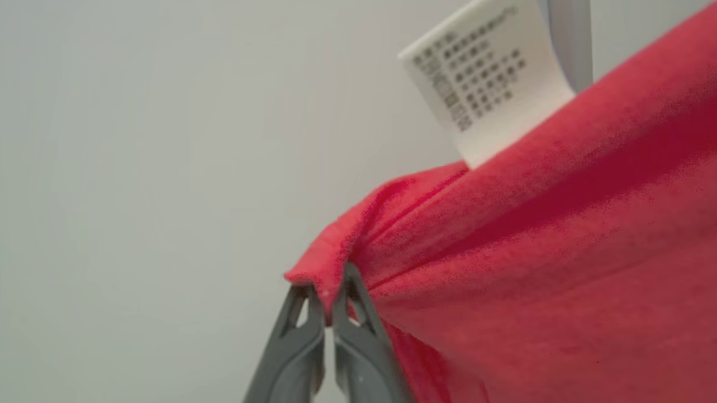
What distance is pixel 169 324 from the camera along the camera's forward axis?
310mm

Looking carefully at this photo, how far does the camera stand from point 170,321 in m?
0.310

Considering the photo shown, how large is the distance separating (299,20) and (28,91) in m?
0.221

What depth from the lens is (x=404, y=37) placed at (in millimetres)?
289

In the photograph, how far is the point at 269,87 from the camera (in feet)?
0.904

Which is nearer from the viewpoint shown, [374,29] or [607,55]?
[374,29]

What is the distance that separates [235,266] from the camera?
0.310 meters

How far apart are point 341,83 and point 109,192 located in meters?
0.183

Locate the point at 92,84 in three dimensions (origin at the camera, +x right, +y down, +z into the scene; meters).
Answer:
(-0.205, -0.091, 0.303)

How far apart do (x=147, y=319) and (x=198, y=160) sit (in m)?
0.132

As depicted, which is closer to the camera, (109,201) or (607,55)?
(109,201)

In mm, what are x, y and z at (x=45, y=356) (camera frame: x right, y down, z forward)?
(-238, 118, 287)

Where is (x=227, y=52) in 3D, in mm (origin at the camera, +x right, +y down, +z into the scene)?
(-92, -105, 284)

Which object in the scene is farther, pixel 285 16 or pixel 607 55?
pixel 607 55

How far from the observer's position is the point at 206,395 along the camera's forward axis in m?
0.343

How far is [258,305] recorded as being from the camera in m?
0.328

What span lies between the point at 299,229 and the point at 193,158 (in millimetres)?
94

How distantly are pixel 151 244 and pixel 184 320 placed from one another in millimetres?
69

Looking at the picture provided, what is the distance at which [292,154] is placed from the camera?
29.2 cm

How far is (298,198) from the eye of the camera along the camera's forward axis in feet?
1.005

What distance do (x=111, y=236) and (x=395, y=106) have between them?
8.87 inches
